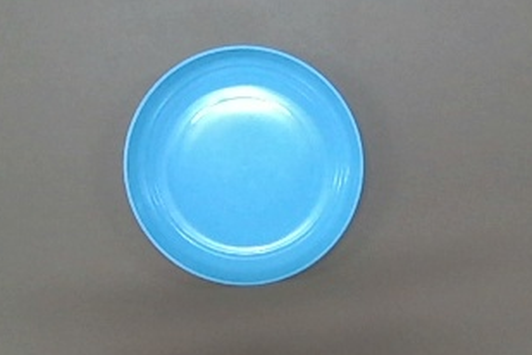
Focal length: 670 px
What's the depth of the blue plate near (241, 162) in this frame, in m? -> Looks like 0.57 meters.
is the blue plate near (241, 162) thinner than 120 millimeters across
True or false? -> false
